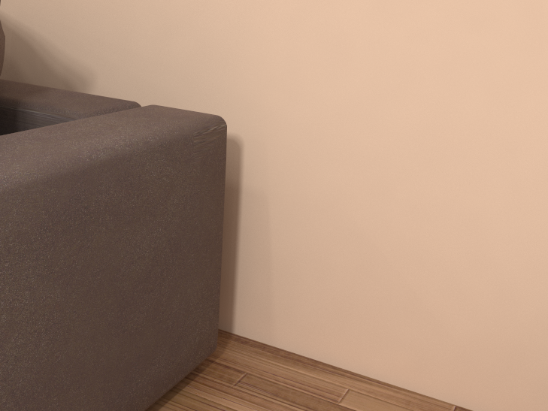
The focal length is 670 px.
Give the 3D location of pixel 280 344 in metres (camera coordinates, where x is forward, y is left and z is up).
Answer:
(2.11, -0.02, -0.44)

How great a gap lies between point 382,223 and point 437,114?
13.3 inches

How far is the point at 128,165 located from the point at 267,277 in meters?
0.79

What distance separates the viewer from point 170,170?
1.53m

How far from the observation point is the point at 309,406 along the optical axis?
1831 mm

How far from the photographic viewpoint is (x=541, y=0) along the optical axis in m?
1.52

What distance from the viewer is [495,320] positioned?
69.5 inches

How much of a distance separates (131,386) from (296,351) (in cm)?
65

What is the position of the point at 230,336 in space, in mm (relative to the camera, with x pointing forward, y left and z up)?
(2156, 140, -422)

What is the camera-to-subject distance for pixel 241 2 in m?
1.86

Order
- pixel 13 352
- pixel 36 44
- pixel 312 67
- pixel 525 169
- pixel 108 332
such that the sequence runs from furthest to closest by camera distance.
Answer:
1. pixel 36 44
2. pixel 312 67
3. pixel 525 169
4. pixel 108 332
5. pixel 13 352

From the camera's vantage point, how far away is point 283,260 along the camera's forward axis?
202 cm

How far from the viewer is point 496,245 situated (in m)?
1.71

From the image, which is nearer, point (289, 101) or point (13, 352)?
point (13, 352)

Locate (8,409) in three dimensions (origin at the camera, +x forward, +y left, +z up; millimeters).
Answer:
(1223, 482, -371)

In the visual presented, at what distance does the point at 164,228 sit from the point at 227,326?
721 millimetres

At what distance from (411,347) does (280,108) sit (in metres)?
0.77

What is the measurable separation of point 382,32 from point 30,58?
126 centimetres

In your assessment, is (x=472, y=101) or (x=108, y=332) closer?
(x=108, y=332)

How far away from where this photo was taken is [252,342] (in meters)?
2.14

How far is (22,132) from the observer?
1412 millimetres

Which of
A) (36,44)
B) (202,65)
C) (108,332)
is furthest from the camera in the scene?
(36,44)

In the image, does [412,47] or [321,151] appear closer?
[412,47]
